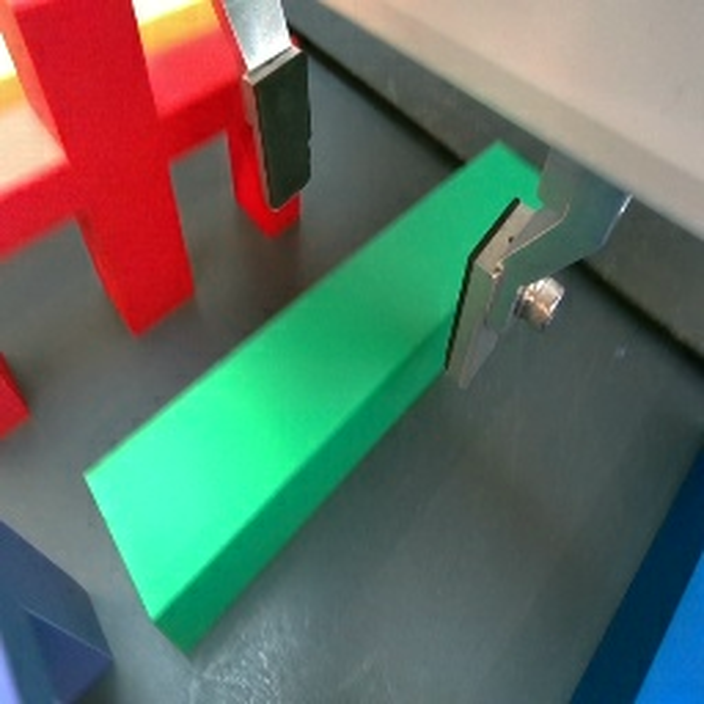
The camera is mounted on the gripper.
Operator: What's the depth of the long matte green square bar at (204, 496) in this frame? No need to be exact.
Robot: ~5 in.
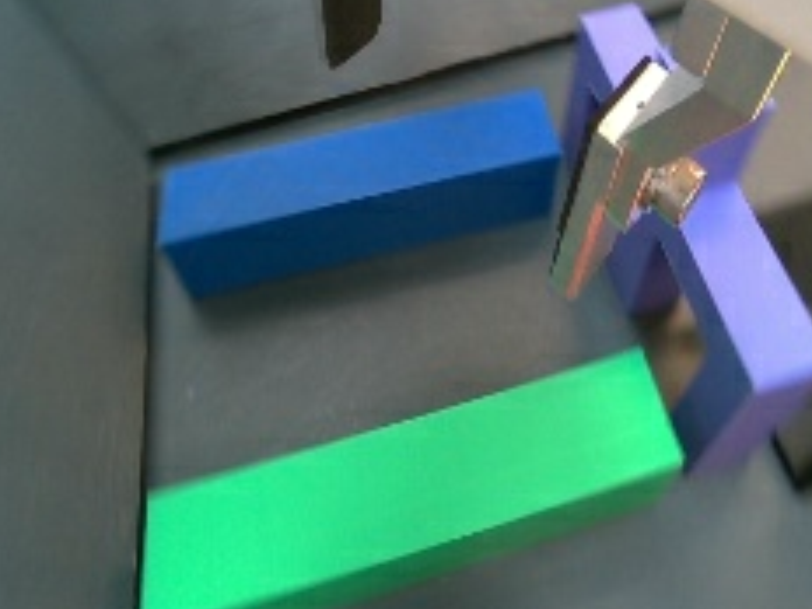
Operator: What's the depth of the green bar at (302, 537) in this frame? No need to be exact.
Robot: ~8 in.
